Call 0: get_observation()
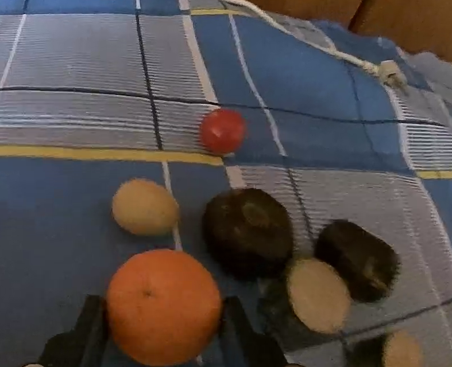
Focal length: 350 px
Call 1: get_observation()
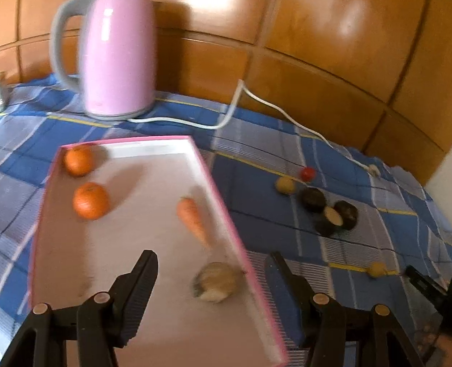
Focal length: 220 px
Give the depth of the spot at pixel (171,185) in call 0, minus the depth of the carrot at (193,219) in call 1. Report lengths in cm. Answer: -4.3 cm
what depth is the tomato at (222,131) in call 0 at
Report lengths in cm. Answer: Roughly 19.4 cm
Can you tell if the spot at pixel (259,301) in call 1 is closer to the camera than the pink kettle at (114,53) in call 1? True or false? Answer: True
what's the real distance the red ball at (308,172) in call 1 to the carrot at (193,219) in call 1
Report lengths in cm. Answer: Roughly 23.3 cm
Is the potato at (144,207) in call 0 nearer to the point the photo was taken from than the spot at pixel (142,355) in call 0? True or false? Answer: False
